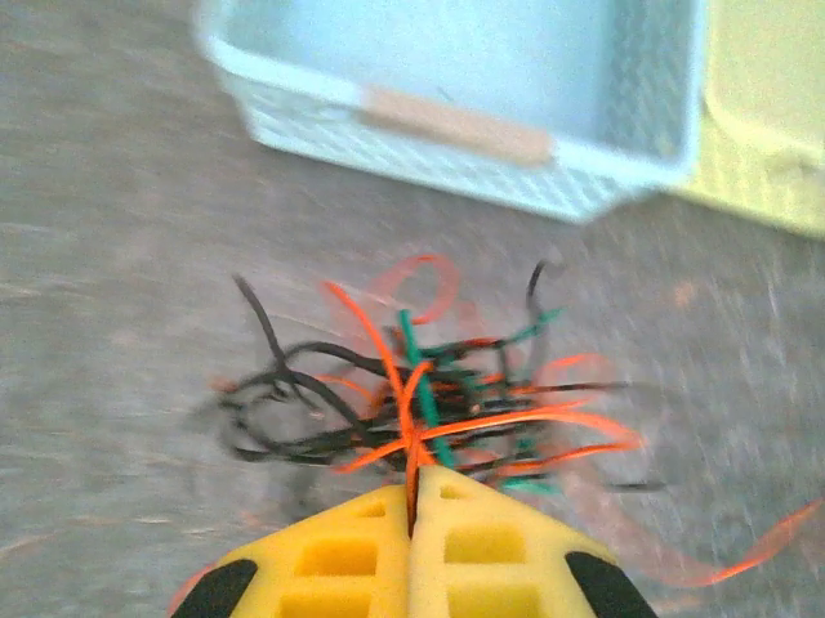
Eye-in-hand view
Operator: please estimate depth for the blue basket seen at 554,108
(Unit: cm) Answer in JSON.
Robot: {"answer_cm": 30.4}
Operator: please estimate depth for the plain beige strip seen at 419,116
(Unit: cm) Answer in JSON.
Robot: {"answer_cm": 19.9}
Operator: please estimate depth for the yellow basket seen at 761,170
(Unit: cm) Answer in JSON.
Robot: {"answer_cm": 26.2}
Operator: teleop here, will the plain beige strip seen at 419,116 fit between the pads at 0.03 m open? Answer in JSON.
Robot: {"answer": true}
